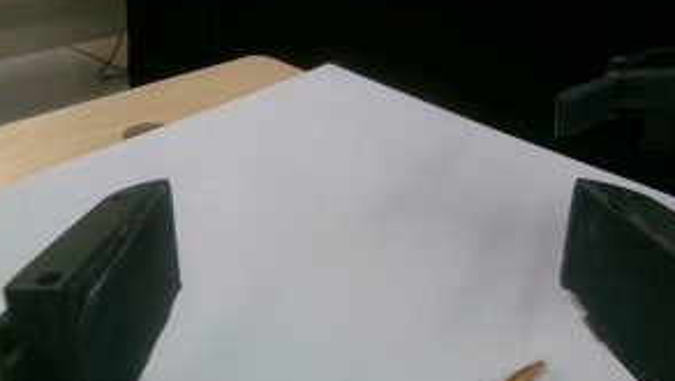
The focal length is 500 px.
The spot at (498, 280) has a depth from the camera of 32.5 centimeters.
The spot at (100, 77) appears at a camera distance of 189.9 centimeters.
Measured from the camera, the farther of the spot at (239, 38) and the spot at (343, 81) is the spot at (239, 38).
